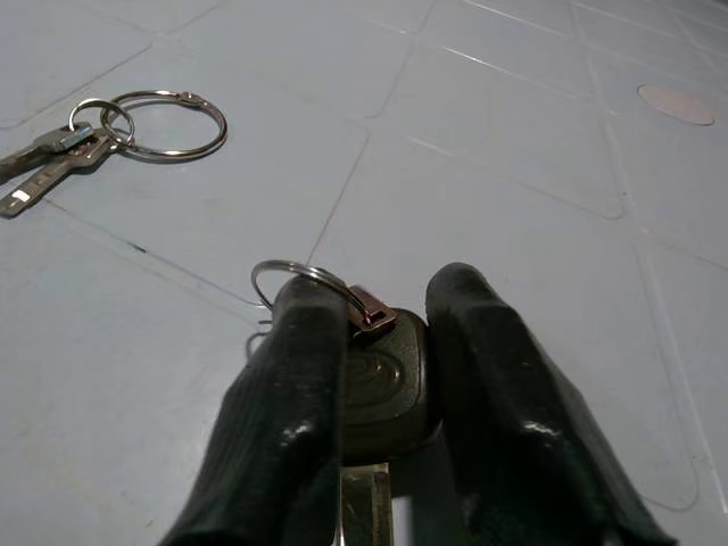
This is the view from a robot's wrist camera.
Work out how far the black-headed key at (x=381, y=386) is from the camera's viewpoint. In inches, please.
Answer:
approx. 3.6 inches
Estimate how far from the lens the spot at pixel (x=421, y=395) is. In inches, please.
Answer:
approx. 3.6 inches
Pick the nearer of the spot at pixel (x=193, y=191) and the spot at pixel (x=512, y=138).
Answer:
the spot at pixel (x=193, y=191)
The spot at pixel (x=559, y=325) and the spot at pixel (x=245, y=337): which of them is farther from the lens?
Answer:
the spot at pixel (x=559, y=325)
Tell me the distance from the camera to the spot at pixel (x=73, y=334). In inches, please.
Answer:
approx. 4.1 inches
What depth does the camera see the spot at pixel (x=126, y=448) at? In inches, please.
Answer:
approx. 3.5 inches
